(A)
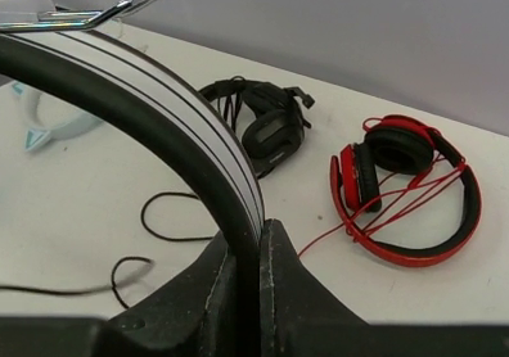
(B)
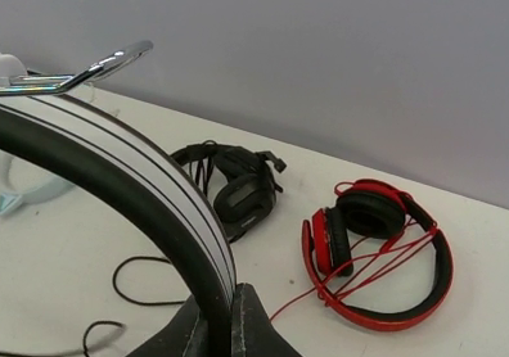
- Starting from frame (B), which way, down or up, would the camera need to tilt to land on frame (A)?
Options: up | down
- down
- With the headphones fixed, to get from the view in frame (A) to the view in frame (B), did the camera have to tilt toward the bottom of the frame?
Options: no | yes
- no
